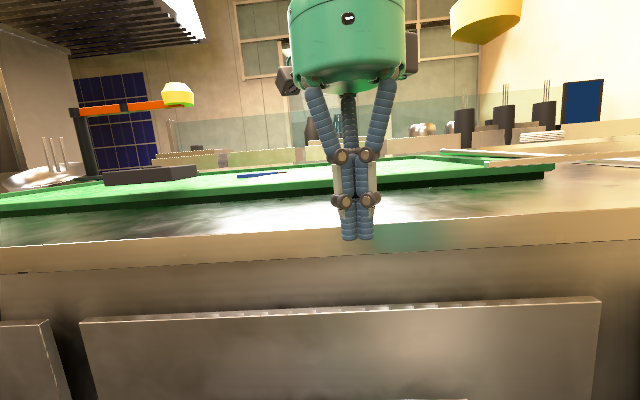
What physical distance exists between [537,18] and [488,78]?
78.8 centimetres

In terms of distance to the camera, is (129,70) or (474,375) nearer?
(474,375)

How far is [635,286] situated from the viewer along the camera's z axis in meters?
0.360

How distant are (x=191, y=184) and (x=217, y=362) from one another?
2.154ft

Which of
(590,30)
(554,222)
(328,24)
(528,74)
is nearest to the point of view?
(328,24)

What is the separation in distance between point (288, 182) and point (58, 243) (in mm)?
353

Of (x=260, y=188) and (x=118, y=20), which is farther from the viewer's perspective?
(x=118, y=20)

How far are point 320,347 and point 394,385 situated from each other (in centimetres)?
11.6

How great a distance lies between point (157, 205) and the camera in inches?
23.16

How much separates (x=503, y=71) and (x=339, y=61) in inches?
135.74

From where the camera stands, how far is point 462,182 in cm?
54.3

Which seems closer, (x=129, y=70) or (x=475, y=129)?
(x=475, y=129)

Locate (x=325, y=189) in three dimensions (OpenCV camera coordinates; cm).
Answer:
(1.2, -2.2, 56.1)

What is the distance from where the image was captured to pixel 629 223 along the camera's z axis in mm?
307

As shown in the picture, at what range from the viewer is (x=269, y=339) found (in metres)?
0.366

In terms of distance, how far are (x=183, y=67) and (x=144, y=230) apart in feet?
12.521

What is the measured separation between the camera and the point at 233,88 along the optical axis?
3440 mm

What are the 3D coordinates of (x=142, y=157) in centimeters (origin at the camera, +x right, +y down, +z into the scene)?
(-244.0, -58.4, 366.0)

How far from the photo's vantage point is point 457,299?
1.239ft

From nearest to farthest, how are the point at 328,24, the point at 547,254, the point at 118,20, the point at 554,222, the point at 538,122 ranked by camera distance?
the point at 328,24 → the point at 554,222 → the point at 547,254 → the point at 538,122 → the point at 118,20

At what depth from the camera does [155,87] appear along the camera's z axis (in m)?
3.492

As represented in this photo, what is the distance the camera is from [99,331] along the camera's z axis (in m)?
0.379

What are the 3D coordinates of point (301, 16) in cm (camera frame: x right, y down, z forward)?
(-1.4, -14.0, 20.3)
